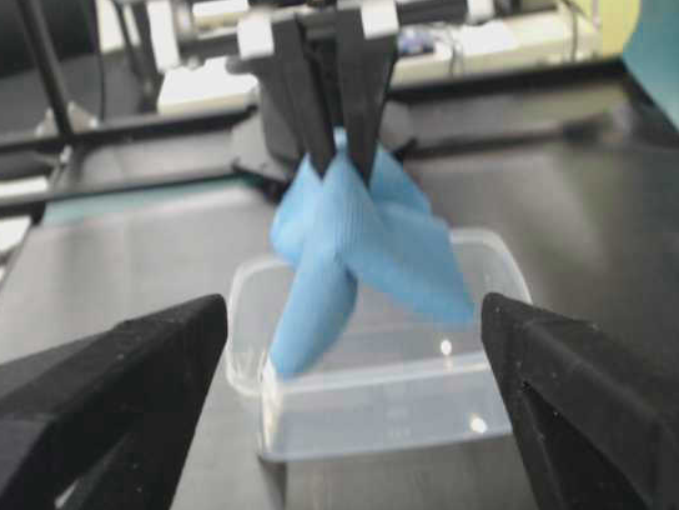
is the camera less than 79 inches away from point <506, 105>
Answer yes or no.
Yes.

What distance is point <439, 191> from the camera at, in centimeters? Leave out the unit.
75.6

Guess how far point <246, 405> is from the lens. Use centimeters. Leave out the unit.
47.7

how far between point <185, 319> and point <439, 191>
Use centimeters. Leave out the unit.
63.8

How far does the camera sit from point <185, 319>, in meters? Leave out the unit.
0.132

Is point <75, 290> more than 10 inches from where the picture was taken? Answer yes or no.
Yes.

